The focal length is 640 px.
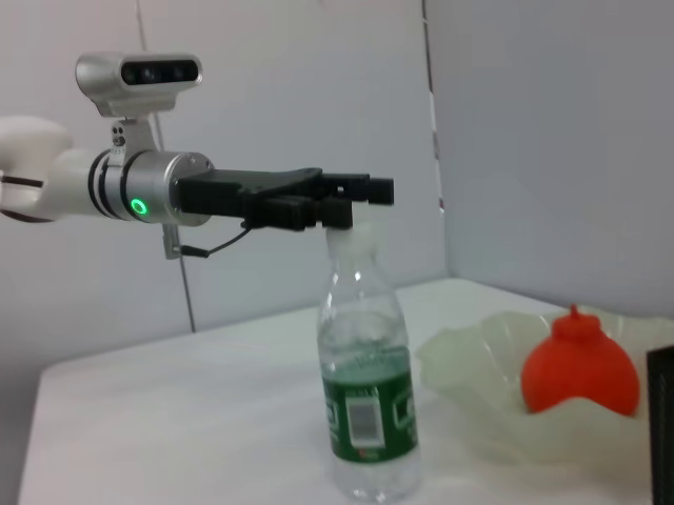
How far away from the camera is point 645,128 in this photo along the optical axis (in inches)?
25.79

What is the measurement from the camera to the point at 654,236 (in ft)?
2.194

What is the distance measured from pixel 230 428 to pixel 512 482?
0.245 meters

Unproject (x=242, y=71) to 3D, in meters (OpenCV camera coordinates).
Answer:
(-0.135, -0.244, 0.853)

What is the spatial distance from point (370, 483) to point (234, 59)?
24.34 inches

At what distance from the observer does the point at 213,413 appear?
585mm

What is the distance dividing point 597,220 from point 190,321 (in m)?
0.532

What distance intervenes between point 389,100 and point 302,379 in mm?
475

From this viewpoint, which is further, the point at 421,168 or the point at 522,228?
the point at 421,168

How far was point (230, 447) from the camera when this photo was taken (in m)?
0.516

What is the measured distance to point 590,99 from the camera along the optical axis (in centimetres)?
71.1

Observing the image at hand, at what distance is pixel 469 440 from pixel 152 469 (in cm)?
24.3

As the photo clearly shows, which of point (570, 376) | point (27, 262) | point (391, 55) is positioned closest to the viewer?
point (570, 376)

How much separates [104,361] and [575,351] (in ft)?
1.826

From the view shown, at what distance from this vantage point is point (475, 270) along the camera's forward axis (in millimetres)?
956

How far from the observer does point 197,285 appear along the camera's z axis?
86.5 centimetres

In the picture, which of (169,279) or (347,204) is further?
(169,279)

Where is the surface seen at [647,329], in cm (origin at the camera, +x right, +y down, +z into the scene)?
(25.0, 6.3, 53.2)

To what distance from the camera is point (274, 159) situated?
88.6 cm

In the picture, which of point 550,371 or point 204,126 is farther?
point 204,126

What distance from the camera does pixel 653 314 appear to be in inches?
26.98

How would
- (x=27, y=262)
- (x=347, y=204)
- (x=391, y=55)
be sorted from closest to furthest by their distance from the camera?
1. (x=347, y=204)
2. (x=27, y=262)
3. (x=391, y=55)

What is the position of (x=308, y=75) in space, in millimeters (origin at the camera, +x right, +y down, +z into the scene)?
(-50, -249, 889)
